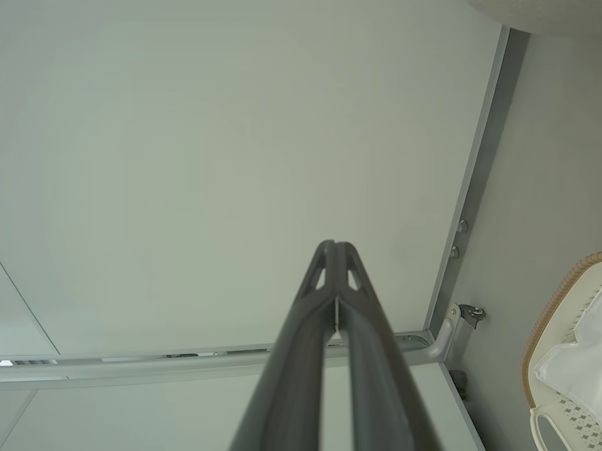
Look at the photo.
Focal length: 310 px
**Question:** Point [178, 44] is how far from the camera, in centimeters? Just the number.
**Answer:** 58.0

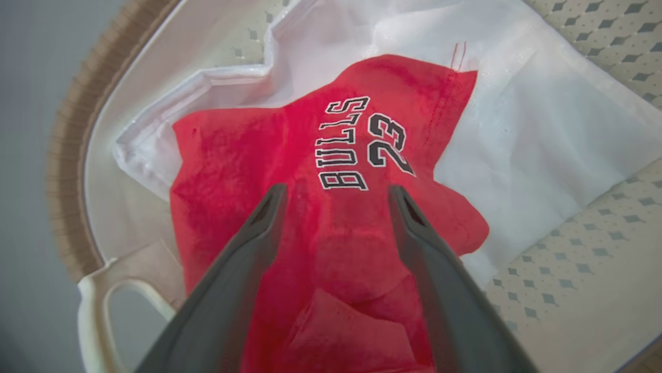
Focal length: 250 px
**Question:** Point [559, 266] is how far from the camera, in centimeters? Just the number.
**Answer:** 14.5

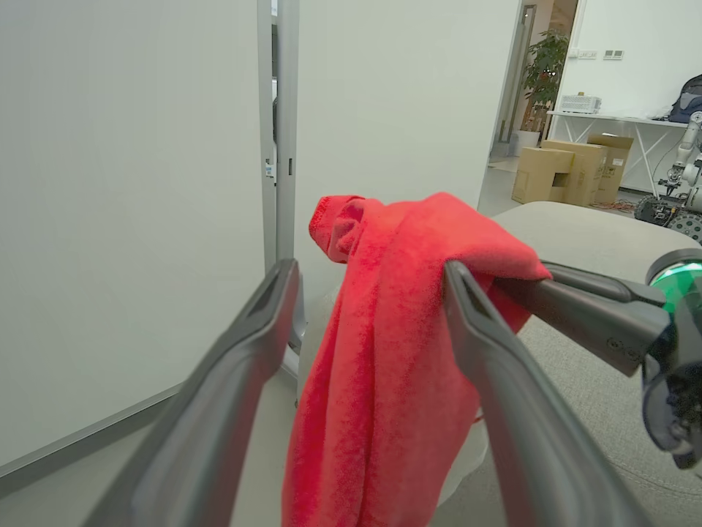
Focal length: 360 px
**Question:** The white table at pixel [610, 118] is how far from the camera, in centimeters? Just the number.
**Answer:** 296.3

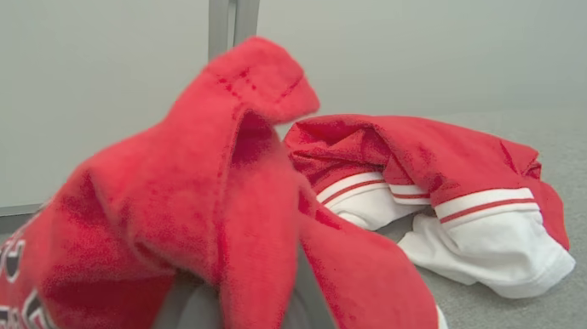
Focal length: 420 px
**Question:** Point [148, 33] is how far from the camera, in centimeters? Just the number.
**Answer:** 64.1

